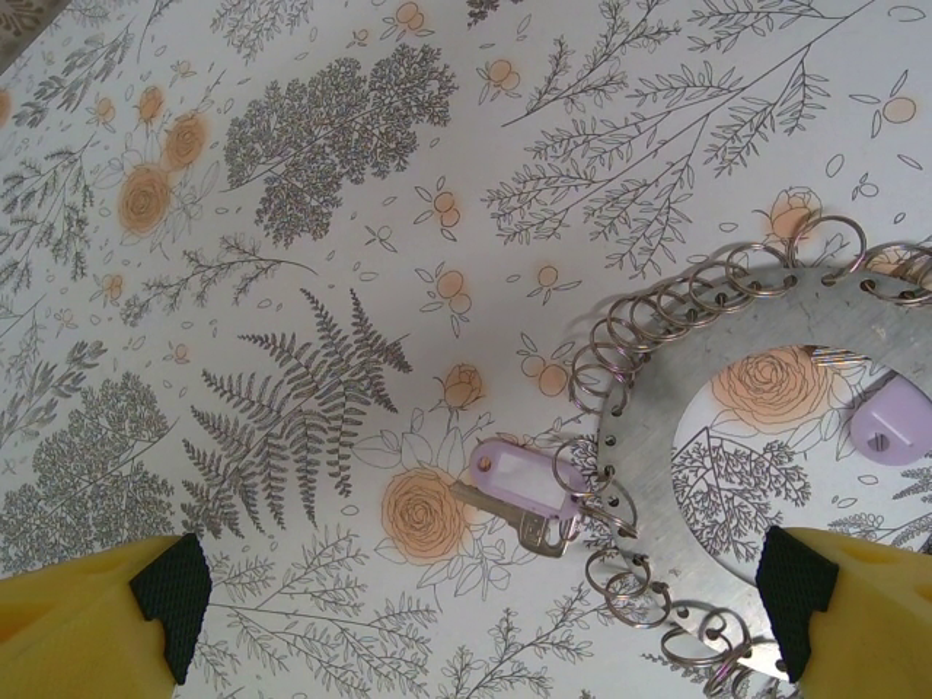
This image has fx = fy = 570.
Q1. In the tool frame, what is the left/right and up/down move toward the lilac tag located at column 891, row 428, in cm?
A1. 13 centimeters to the right, then 3 centimeters down

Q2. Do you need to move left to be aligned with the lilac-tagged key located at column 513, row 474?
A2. nope

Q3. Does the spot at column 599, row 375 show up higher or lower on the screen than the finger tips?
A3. higher

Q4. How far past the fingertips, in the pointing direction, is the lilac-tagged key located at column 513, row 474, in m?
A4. 0.11 meters

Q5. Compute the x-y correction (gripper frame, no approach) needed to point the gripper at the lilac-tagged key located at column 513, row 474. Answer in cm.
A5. 1 centimeter to the right, 7 centimeters down

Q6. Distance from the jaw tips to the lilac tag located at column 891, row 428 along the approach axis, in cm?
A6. 8 centimeters

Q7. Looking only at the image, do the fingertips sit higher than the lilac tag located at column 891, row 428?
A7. nope

